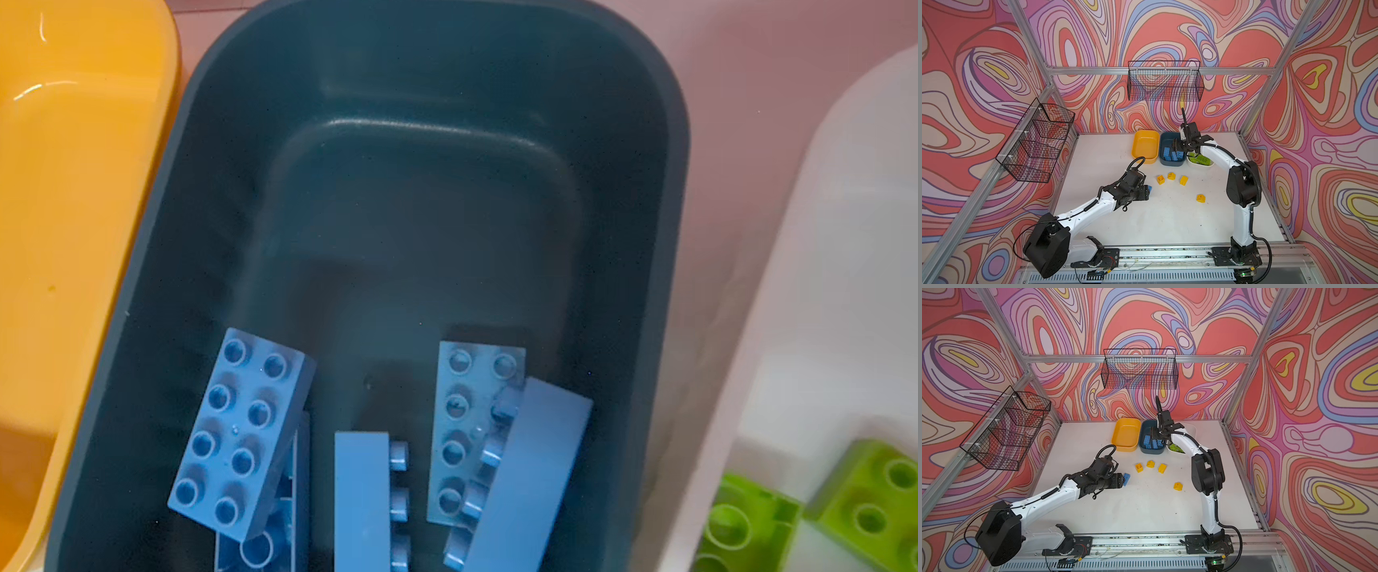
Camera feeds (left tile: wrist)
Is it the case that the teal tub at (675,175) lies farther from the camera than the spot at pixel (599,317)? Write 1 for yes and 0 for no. 0
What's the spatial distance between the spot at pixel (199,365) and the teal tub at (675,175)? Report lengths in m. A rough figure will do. roughly 0.18 m
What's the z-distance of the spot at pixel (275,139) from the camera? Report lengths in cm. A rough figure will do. Somewhere near 23 cm.
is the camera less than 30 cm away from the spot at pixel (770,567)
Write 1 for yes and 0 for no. 1
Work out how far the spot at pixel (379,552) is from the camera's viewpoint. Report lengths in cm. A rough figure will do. Looks like 18 cm.
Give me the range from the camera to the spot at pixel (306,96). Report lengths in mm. The camera is 228 mm from the spot at pixel (306,96).
